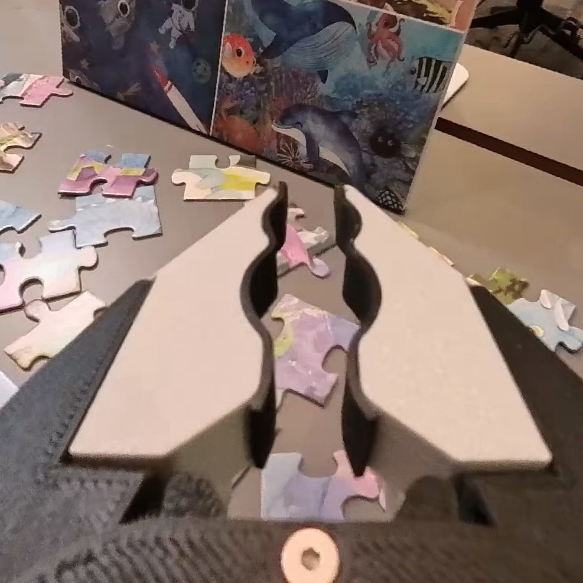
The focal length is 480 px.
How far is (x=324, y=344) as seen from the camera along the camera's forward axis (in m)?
0.240

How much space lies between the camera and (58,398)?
0.248ft

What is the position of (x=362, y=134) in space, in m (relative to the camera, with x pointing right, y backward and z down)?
(0.047, -0.285, -0.100)

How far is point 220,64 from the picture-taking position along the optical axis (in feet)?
1.015

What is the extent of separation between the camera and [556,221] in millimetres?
301

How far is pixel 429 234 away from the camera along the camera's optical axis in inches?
11.39

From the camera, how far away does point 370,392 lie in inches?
2.94

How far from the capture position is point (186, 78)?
327mm

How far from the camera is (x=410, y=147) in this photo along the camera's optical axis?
10.79 inches

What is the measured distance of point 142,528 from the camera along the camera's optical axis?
0.057 metres
